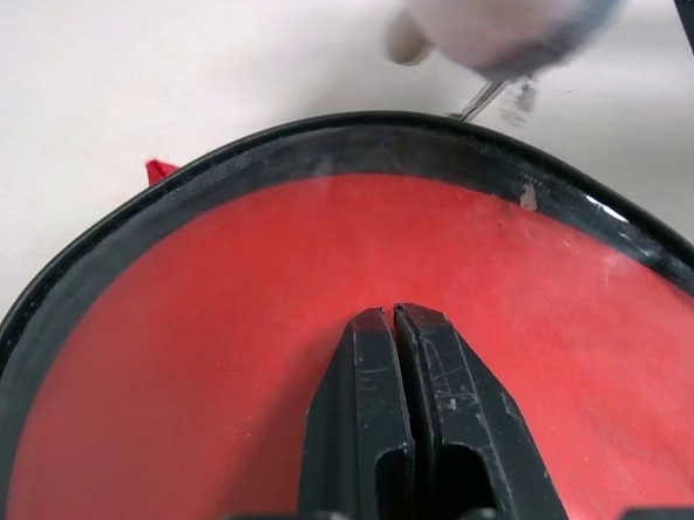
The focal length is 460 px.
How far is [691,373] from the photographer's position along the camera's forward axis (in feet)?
0.356

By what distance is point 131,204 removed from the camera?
0.406ft

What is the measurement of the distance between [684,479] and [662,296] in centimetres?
4.8

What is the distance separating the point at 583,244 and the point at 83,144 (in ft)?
0.549

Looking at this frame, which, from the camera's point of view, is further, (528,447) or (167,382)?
(167,382)

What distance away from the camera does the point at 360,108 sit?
18.3cm

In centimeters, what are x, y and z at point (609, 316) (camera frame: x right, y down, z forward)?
(6.7, 1.5, 11.8)

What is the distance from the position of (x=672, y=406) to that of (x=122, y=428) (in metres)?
0.121

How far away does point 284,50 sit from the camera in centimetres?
20.9

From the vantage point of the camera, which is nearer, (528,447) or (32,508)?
(528,447)

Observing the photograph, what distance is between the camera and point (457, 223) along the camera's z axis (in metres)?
0.130

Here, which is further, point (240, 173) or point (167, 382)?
point (240, 173)

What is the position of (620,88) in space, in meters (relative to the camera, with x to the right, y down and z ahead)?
(0.117, -0.074, 0.198)

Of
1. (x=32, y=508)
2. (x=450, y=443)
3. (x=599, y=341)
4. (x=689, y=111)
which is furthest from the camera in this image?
(x=689, y=111)

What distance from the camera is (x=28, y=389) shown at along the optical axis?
0.098 m

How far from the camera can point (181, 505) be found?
0.280 ft

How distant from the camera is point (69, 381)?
99 millimetres

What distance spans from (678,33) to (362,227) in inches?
8.60

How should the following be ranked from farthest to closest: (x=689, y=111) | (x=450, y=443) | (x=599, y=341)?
(x=689, y=111)
(x=599, y=341)
(x=450, y=443)

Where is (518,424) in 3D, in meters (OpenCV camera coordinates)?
(0.024, 0.023, 0.064)

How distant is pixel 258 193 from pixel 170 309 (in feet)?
0.133

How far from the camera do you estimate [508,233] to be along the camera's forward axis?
13.0 cm

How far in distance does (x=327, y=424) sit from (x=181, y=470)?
0.043 m
